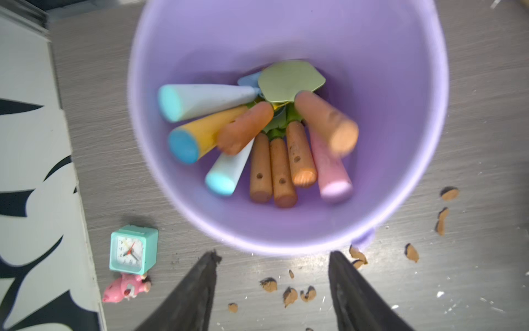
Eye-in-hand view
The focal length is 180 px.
Operator: Not the length, the width: how wide is the wooden handle at (235, 135)? A rough figure will do.
Robot: 21 mm.
Operator: How far is the wooden handle at (235, 135) located from the lilac bucket at (373, 44)?
Options: 69 mm | 132 mm
Robot: 132 mm
Operator: i need the depth for the wooden handle at (235, 135)
Options: 233 mm | 139 mm
Robot: 139 mm
